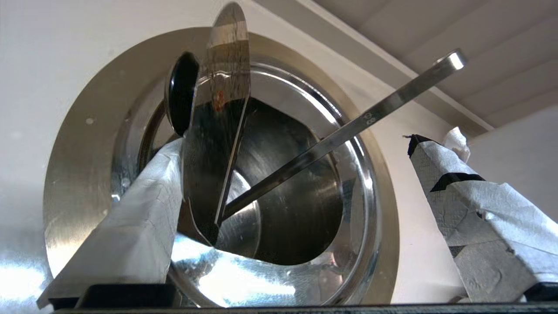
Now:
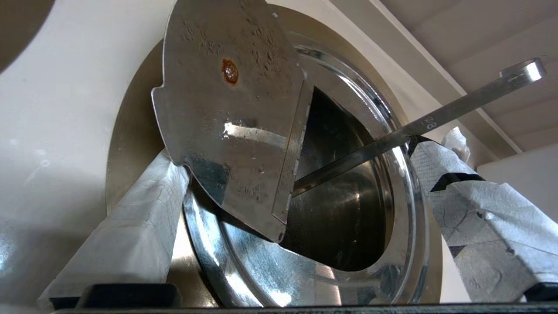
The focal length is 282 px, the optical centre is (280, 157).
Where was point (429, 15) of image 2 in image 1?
[370, 13]
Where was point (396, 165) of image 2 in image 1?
[347, 161]
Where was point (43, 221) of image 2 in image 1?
out of view
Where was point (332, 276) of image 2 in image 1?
[271, 271]
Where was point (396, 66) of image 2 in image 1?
[349, 63]
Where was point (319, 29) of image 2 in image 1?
[257, 43]
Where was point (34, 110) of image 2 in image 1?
out of view
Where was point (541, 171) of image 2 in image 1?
[499, 150]
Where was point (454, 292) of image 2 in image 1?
[415, 275]
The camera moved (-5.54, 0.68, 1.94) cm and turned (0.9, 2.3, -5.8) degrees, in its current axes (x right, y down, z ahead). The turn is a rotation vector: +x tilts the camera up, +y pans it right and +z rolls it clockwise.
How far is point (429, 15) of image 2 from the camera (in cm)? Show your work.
Same point in image 1: (370, 13)
Lens distortion: small
Corrected for the turn = (370, 13) rotated by (-0.9, -2.3, 5.8) degrees = (371, 29)
Shift in x = 371 − 429 = -58 px
Pixels from centre = 371 − 280 = 91 px
Depth = (focal length × move right − pixels from centre × move ahead) / shift = (282 × (-5.54) − 91 × 1.94) / (-58) = (-1562.28 − 176.54) / (-58) = -1738.82 / (-58) = 30.0 cm
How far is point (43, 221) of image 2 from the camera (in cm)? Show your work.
Same point in image 1: out of view, so can't triangulate
Estimated depth ≈ 10.5 cm
